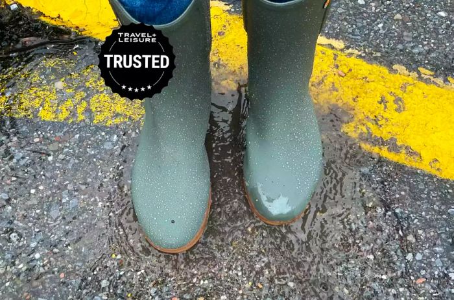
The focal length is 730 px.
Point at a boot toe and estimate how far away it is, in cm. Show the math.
Position in the image: (172, 222)
Edges: (137, 218), (204, 226)
Size in pixels = √((204 − 137)² + (226 − 218)²) = 67 px
Real size ≈ 9.5 cm
Distance from the camera = focal length × real size ÷ size in pixels = 730 × 9.5 ÷ 67 = 103.5 cm
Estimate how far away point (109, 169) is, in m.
1.14
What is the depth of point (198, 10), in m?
0.92
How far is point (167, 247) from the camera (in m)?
1.03
